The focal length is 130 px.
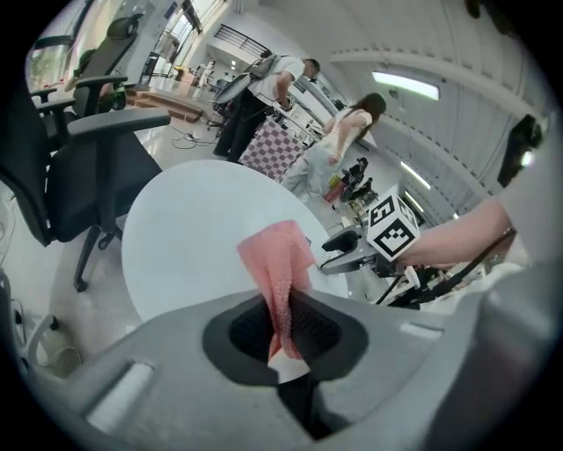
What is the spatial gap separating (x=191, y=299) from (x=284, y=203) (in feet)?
1.105

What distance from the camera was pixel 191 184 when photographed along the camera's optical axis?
0.731ft

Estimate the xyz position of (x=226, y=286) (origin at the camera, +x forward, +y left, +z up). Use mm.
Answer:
(157, 72, -83)

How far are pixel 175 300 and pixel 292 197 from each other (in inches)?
16.69

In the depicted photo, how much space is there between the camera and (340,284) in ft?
1.040

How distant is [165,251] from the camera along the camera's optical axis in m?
0.132

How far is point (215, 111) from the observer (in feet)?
6.757

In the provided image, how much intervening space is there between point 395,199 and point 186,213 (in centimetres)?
34.5

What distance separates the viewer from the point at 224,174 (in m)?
0.305

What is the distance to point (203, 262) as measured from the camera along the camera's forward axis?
0.159 meters

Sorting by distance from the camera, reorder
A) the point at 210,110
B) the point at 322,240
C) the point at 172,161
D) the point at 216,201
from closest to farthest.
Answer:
the point at 216,201, the point at 322,240, the point at 172,161, the point at 210,110

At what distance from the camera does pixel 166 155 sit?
43.94 inches

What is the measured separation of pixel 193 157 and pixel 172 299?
1.824m

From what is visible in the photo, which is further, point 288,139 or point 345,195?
point 345,195

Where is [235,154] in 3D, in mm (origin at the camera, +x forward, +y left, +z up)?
(1584, 609, 899)

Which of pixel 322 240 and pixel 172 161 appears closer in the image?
pixel 322 240

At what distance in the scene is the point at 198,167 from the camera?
257mm
